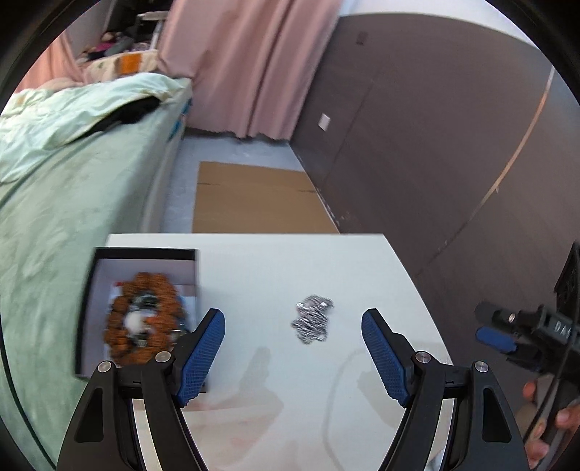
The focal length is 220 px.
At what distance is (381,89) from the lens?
73.6 cm

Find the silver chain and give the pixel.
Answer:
[312, 322]

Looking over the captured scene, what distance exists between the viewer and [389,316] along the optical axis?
0.894 feet

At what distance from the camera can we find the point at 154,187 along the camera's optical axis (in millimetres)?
541

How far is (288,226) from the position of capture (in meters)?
1.000

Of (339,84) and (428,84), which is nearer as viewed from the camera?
(428,84)

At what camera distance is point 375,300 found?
28.4 centimetres

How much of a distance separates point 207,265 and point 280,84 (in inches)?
57.61

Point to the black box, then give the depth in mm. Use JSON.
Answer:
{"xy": [144, 253], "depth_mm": 167}

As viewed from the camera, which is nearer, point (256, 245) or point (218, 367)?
point (218, 367)

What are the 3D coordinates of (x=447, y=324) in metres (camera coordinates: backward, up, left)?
(-0.547, -0.227, -0.484)

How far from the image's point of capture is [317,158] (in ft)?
4.155

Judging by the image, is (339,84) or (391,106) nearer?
(391,106)

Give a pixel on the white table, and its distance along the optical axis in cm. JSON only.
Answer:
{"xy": [326, 268], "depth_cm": 29.5}

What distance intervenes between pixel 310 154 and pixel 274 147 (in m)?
0.353

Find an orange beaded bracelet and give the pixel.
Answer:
(144, 319)

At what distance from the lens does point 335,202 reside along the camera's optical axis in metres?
1.122

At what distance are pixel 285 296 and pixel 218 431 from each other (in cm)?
16.2

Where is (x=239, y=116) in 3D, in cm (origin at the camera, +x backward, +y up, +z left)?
(-128.1, 92.1, 35.5)

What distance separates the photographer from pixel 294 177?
131.5 cm

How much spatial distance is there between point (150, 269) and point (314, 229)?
904mm
